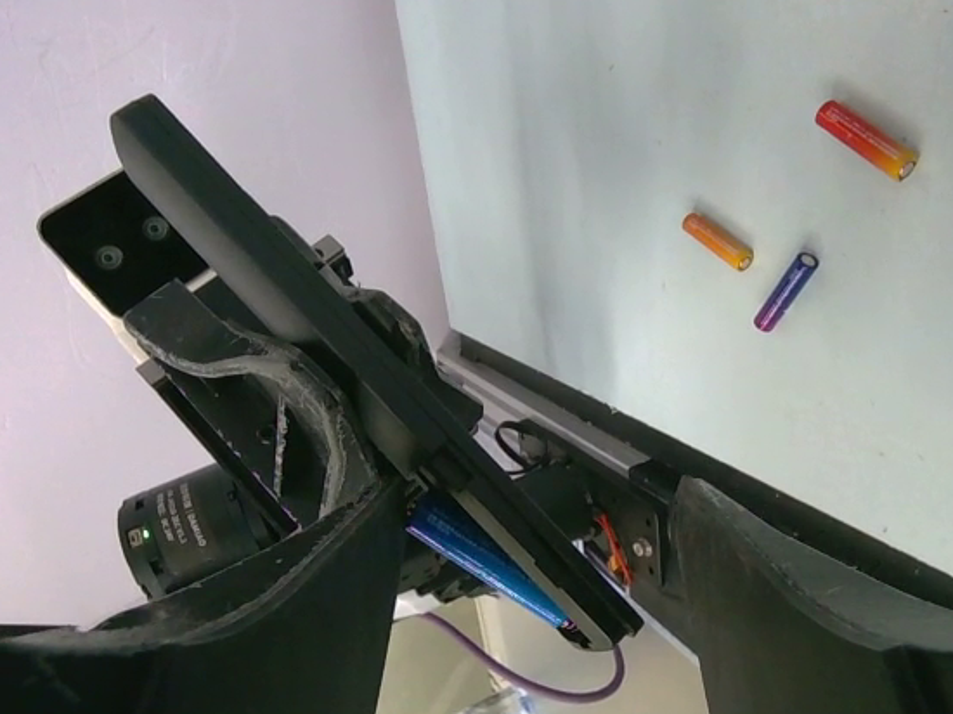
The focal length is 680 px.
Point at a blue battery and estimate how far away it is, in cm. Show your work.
Position in the image: (806, 264)
Opposite edges: (760, 327), (811, 255)
Apparent span = √((811 - 760)² + (327 - 255)²) = 88 px
Actual span ≈ 4.1 cm
Depth = focal length × actual span / apparent span = 680 × 4.1 / 88 = 31.7 cm
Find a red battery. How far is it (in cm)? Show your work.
Position in the image: (882, 151)
Opposite edges: (820, 111), (912, 170)
Apparent span = √((912 - 820)² + (170 - 111)²) = 109 px
Actual span ≈ 4.2 cm
Depth = focal length × actual span / apparent span = 680 × 4.2 / 109 = 26.2 cm
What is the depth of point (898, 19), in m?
0.233
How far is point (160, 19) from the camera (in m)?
0.556
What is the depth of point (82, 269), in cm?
22.6
